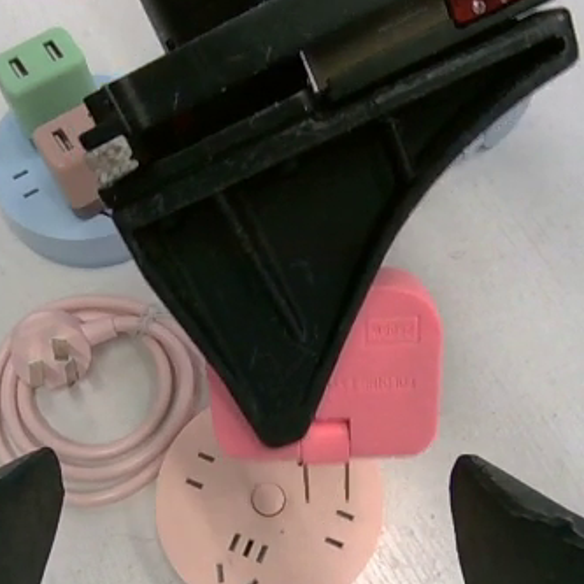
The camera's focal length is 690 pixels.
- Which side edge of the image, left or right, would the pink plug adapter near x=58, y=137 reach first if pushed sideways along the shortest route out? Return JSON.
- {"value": "left"}
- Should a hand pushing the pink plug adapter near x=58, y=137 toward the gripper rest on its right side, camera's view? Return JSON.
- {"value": "no"}
